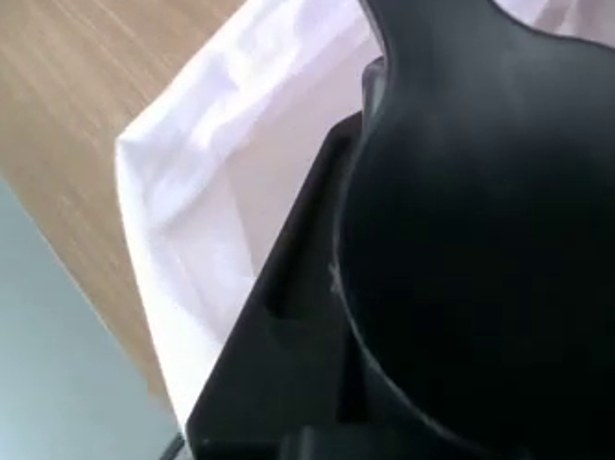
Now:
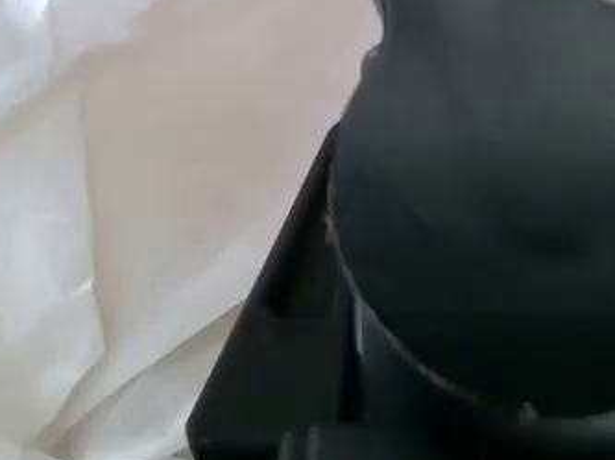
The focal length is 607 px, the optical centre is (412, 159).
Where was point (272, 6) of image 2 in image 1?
[316, 105]
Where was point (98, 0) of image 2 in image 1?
[232, 127]
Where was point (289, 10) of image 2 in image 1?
[325, 104]
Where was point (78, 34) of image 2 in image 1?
[226, 146]
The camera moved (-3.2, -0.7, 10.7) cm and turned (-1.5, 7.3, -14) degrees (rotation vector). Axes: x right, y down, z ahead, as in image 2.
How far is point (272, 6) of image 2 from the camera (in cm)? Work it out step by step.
In image 1: (316, 105)
Lens distortion: small
With the camera's turn undone = (316, 105) rotated by (1.5, -7.3, 14) degrees = (254, 55)
Disparity in y = 55 - 6 = 49 px
Pixels from centre = 55 - 159 = -104 px
Depth = (focal length · move down - pixels from centre · move ahead) / disparity = (607 · (-0.7) - (-104) · 10.7) / 49 = (-424.9 - (-1112.8)) / 49 = 687.9 / 49 = 14.0 cm
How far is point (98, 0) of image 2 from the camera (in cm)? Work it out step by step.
In image 1: (232, 127)
Lens distortion: small
With the camera's turn undone = (232, 127) rotated by (1.5, -7.3, 14) degrees = (160, 55)
Disparity in x = 160 - 98 = 62 px
Pixels from centre = 160 - 412 = -252 px
Depth = (focal length · move right - pixels from centre · move ahead) / disparity = (607 · (-3.2) - (-252) · 10.7) / 62 = (-1942.4 - (-2696.4)) / 62 = 754 / 62 = 12.2 cm
